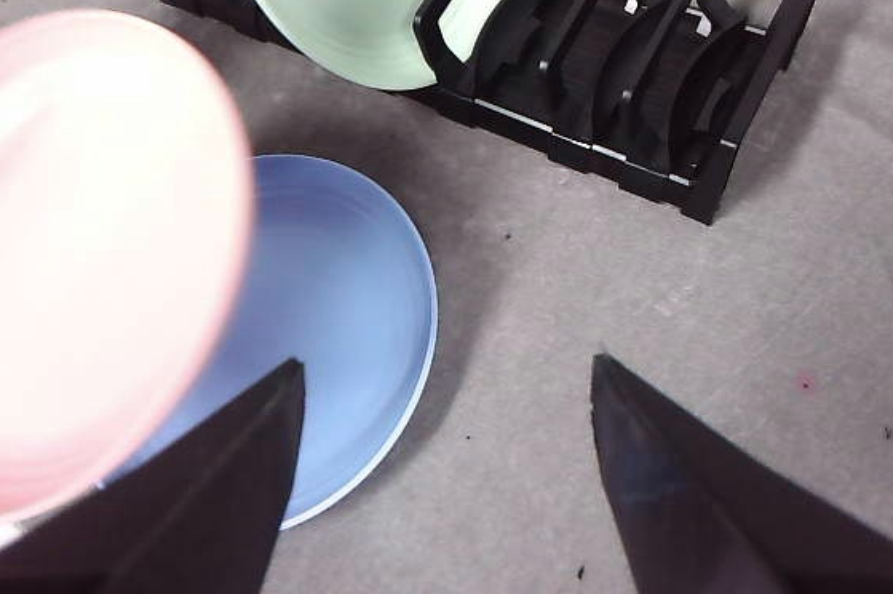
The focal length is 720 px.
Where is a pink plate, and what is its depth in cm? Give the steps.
Pixel: (88, 198)
Endpoints: (86, 11), (86, 487)
Size in pixels = 487 - 11 = 476 px
Real size: about 19.4 cm
Depth = focal length * real size / size in pixels = 720 * 19.4 / 476 = 29.3 cm
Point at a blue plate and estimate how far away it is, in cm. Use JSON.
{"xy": [337, 297], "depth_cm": 38.7}
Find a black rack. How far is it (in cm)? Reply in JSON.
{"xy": [635, 82], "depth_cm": 32.9}
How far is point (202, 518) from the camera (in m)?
0.083
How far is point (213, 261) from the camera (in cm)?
27.6
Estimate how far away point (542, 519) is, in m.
0.329
